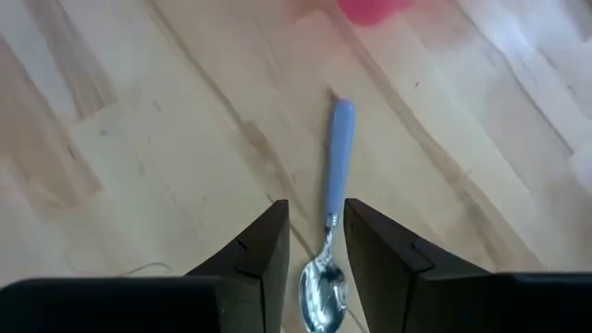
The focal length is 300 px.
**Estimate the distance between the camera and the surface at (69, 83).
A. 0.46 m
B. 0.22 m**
B. 0.22 m

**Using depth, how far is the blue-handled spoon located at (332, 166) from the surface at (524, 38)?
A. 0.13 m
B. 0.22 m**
B. 0.22 m

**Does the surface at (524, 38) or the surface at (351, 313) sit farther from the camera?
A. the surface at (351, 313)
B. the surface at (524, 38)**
B. the surface at (524, 38)

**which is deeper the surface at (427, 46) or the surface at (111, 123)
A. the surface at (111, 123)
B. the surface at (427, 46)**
B. the surface at (427, 46)

